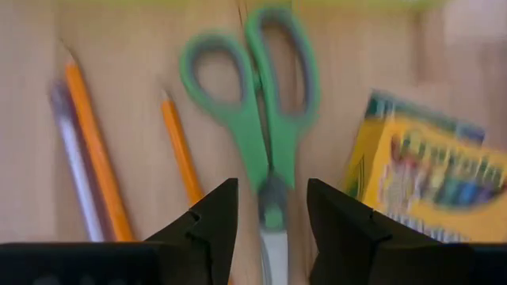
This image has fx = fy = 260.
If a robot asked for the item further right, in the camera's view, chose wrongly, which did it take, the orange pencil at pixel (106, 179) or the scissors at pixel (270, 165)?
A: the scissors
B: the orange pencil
B
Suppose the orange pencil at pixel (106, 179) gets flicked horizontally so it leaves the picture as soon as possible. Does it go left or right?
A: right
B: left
B
